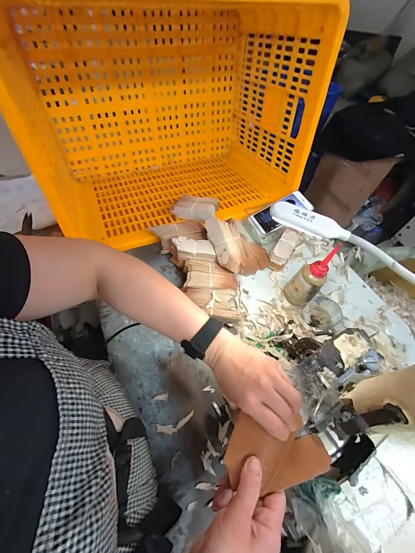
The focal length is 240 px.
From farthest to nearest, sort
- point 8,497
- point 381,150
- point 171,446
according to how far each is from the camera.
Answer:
point 381,150 → point 171,446 → point 8,497

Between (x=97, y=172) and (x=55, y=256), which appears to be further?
(x=97, y=172)

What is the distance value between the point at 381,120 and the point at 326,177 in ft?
1.207

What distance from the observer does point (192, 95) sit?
30.18 inches

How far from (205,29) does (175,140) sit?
28.8 centimetres

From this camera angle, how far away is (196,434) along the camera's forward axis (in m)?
0.412

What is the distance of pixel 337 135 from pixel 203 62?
45.70 inches

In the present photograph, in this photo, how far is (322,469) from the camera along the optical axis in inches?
11.09

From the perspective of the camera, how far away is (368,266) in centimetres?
86.5

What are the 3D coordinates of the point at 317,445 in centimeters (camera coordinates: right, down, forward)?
(13.6, 20.8, 30.1)

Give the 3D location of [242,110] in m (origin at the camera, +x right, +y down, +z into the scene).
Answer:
(0.115, -0.539, 0.792)

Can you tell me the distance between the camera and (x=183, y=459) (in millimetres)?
392

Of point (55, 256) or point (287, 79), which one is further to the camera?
point (287, 79)

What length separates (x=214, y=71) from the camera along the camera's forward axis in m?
0.732

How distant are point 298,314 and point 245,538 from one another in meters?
0.394

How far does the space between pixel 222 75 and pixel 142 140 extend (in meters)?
0.313

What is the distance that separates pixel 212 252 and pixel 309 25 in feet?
1.782

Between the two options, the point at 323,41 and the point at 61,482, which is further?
the point at 323,41

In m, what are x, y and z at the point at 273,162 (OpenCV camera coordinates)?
(0.199, -0.343, 0.733)

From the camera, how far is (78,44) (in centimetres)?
58.0

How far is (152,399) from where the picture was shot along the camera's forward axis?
435 millimetres

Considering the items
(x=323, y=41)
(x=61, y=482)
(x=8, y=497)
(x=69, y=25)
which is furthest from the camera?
(x=69, y=25)

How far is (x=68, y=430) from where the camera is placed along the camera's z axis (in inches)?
7.16
